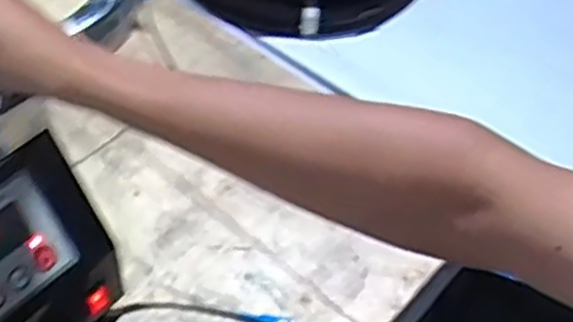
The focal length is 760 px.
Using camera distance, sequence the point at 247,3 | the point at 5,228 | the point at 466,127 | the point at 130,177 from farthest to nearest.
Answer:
the point at 247,3 > the point at 130,177 > the point at 5,228 > the point at 466,127

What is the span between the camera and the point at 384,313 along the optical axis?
69.6cm

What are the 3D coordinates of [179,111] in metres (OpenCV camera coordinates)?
(-0.061, -0.028, 0.429)

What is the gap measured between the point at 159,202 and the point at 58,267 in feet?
0.631

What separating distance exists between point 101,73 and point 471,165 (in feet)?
0.700

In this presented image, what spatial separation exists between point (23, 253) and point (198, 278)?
19.7cm

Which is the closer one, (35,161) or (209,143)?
(209,143)

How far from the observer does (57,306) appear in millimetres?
596

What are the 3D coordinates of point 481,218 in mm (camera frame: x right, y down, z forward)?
(97, 28, 397)

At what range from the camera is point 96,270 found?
60.1cm

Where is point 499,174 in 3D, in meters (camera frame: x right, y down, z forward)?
(0.108, 0.006, 0.406)

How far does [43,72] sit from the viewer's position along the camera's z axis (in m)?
0.436

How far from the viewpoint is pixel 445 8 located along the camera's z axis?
0.976 m

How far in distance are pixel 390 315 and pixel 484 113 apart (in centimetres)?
36.4

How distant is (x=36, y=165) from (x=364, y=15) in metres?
0.527

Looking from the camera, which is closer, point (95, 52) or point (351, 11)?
point (95, 52)

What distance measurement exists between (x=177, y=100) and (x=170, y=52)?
0.429 meters

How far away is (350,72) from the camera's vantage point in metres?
0.920

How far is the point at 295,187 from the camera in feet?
1.430

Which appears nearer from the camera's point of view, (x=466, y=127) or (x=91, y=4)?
(x=466, y=127)

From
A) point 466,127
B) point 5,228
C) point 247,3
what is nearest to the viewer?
point 466,127

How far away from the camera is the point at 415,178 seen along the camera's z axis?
0.405m

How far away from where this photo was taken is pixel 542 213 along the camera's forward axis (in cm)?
38.7
